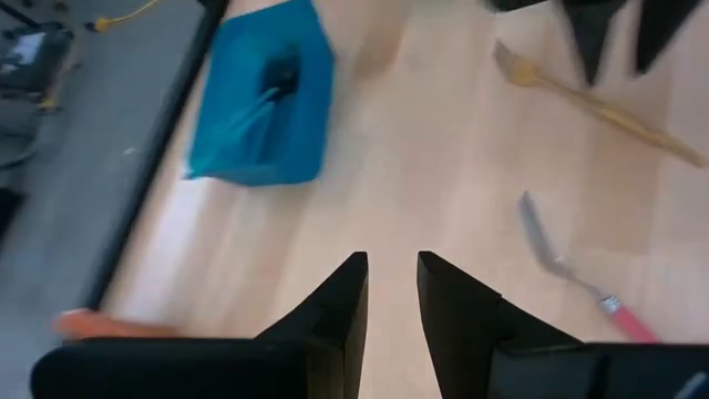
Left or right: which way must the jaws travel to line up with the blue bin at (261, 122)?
left
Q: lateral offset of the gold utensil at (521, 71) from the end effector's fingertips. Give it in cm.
right by 13.5 cm
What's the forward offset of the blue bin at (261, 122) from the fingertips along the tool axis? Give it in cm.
about 30.7 cm
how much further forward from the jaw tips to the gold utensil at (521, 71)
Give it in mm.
about 244 mm
